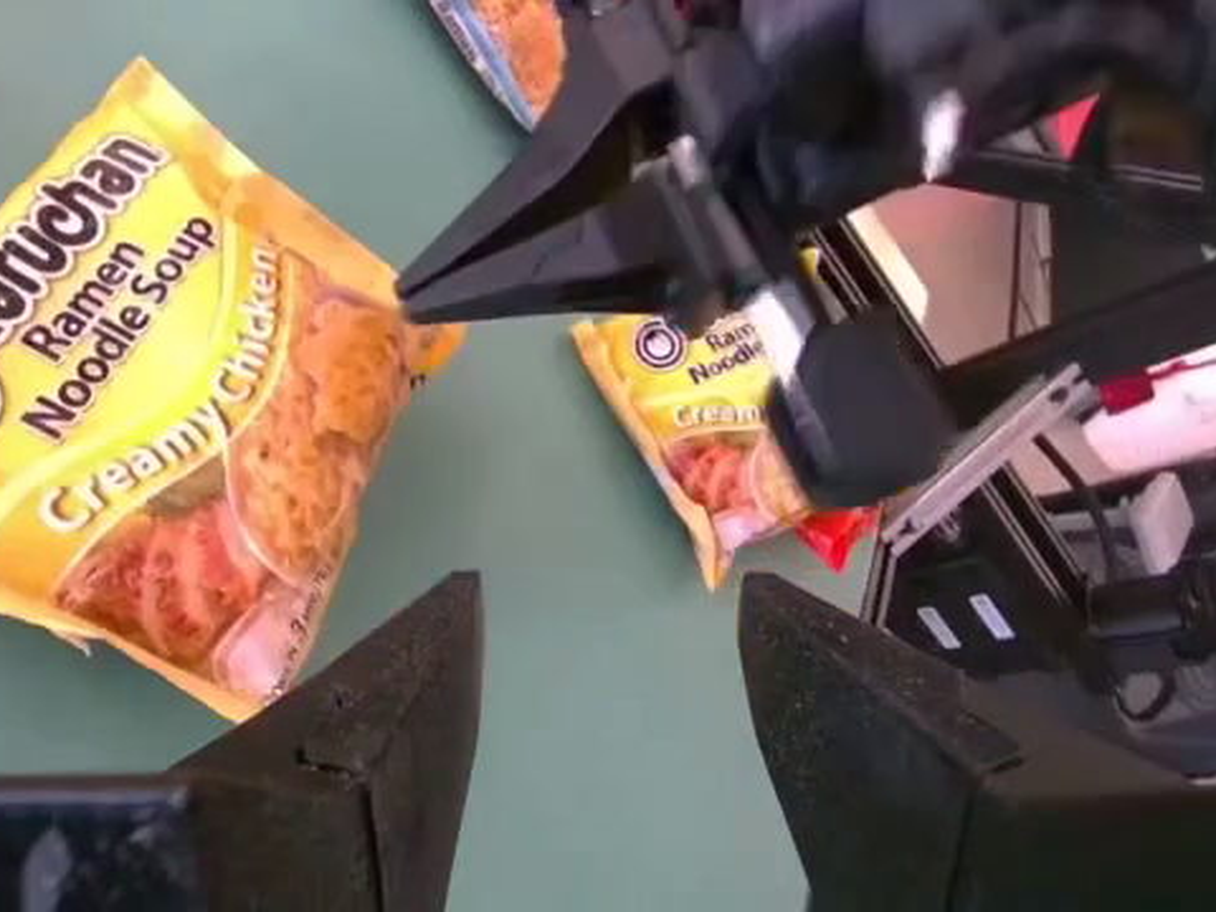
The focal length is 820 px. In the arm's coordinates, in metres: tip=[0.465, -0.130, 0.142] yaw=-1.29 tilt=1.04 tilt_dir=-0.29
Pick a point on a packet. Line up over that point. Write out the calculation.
Packet: pixel (84, 452)
Going straight down, the gripper lands at: (203, 725)
Gap right in the image ≈ -0.048 m
Gap up in the image ≈ 0.044 m
Image right, in the arm's axes = (cos(yaw), sin(yaw)) = (cos(-1.29), sin(-1.29)) = (0.277, -0.961)
Image up, in the arm's axes = (-sin(yaw), cos(yaw)) = (0.961, 0.277)
Move = gap right × image right + gap up × image up = -0.048 × (0.277, -0.961) + 0.044 × (0.961, 0.277) = (0.029, 0.058) m
Target = tip + move = (0.465, -0.130) + (0.029, 0.058) = (0.494, -0.072) m
Distance to move = √(0.029² + 0.058²) = 0.065 m
Lined up before moving (within 0.02 m)? 0.065 ≥ 0.02, so no
